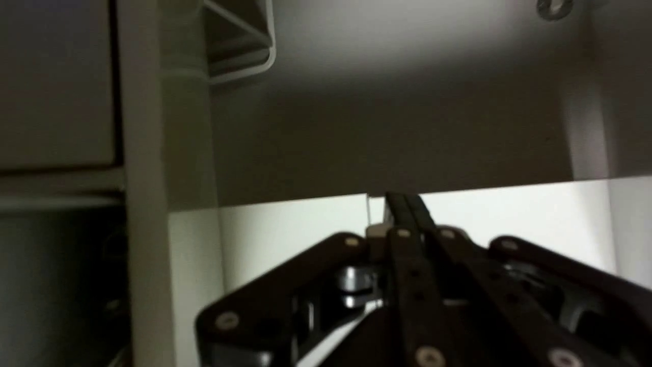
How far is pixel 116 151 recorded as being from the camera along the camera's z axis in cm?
13.4

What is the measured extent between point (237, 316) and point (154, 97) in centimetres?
8.9

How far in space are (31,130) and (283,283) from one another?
10.3cm

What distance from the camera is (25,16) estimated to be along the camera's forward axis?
12.8 cm

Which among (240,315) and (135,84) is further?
(135,84)

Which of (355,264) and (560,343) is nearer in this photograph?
(560,343)

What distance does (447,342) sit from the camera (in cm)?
7.2

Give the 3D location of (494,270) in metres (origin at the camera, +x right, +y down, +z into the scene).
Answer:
(0.044, 0.023, 0.100)

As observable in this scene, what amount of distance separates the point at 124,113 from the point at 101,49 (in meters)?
0.024

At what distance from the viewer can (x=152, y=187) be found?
0.134 meters

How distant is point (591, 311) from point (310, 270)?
76mm

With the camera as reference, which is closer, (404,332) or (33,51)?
(404,332)

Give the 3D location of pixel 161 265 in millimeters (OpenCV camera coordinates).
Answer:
(-59, 29, 133)

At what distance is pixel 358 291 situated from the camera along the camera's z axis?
12.3cm

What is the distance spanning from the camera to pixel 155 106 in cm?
13.5

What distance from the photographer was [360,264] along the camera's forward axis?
0.389ft

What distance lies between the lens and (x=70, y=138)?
130mm

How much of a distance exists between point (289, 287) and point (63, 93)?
0.105m

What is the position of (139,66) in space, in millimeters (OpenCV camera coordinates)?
(-68, -43, 135)

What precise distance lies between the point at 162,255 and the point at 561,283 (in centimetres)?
12.7

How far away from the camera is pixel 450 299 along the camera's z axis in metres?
0.105
